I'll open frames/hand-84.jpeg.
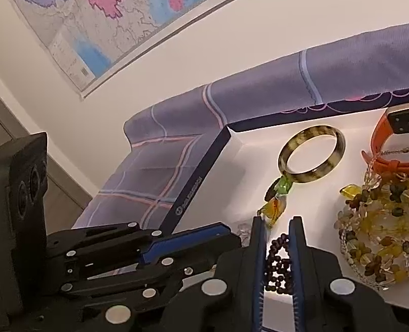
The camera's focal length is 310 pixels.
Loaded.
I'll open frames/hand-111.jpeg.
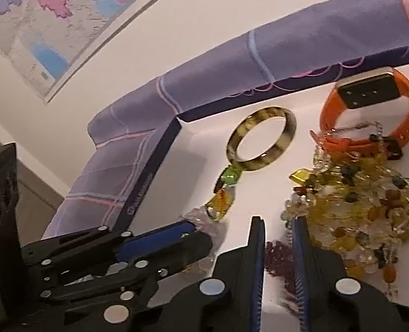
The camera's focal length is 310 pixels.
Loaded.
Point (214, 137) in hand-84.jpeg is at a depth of forty-two centimetres.
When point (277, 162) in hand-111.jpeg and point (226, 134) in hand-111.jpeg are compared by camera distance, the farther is point (226, 134) in hand-111.jpeg.
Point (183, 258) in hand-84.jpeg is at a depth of eighteen centimetres.
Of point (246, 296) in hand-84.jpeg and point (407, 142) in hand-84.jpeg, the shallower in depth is point (246, 296) in hand-84.jpeg.
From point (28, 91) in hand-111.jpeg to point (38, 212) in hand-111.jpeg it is eighty-five centimetres.
